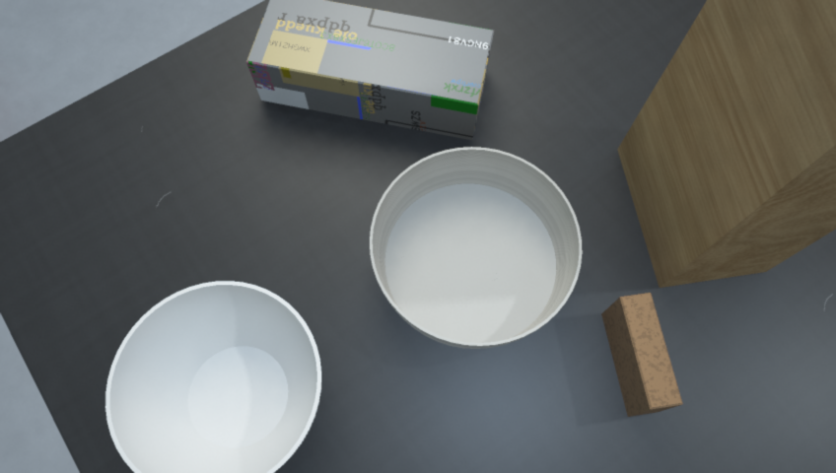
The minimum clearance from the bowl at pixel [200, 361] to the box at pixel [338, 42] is 12 cm.
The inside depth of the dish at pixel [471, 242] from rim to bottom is 3 cm.
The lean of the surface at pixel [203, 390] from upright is 90°.
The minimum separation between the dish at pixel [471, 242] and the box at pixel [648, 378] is 2 cm.
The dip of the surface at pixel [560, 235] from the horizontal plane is 79°.
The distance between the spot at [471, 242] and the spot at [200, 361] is 16 cm.
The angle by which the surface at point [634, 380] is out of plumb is 0°.
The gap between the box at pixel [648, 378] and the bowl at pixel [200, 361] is 15 cm.
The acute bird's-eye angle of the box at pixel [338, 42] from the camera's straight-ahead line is 79°.
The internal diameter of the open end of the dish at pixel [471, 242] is 10 cm.
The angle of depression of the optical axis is 69°.
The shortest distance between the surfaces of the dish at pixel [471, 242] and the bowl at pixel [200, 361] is 4 cm.
